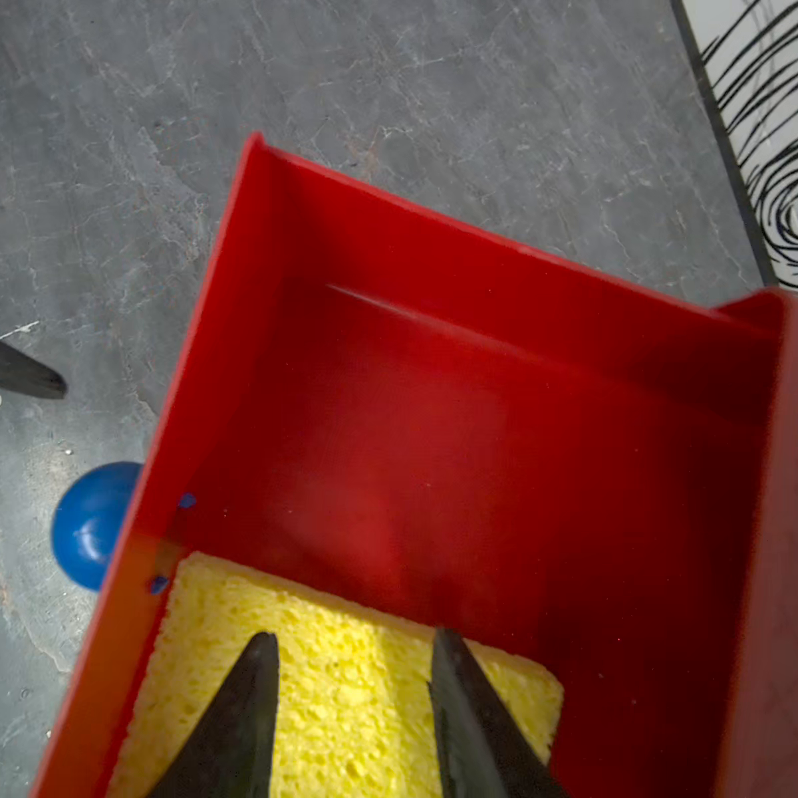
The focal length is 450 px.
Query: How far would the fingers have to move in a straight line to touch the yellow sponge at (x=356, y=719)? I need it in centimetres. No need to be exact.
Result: ~5 centimetres
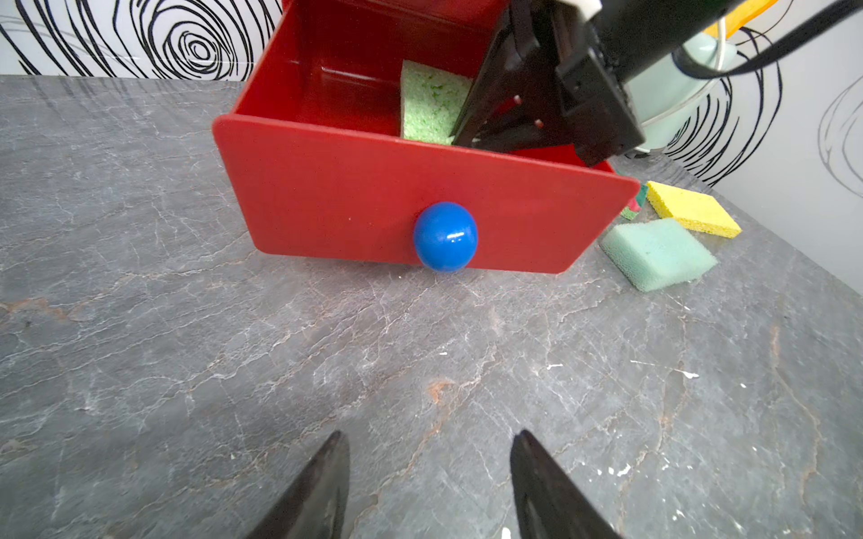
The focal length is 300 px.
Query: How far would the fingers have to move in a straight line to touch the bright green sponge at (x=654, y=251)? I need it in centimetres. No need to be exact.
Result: ~34 centimetres
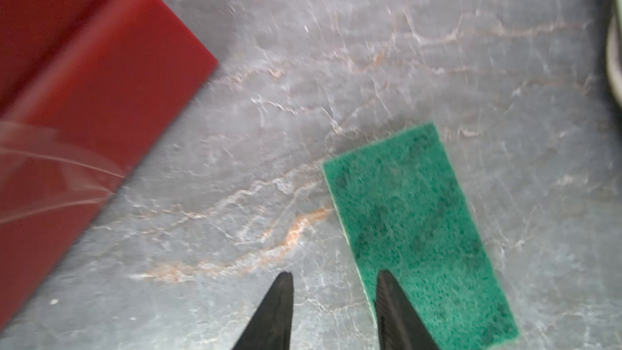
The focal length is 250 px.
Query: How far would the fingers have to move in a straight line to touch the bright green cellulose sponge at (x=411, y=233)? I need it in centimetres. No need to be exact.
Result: ~6 centimetres
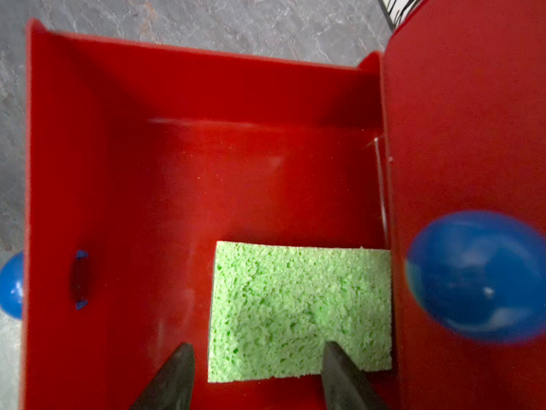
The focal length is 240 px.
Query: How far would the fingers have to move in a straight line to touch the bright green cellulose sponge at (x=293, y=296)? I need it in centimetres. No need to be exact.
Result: ~5 centimetres
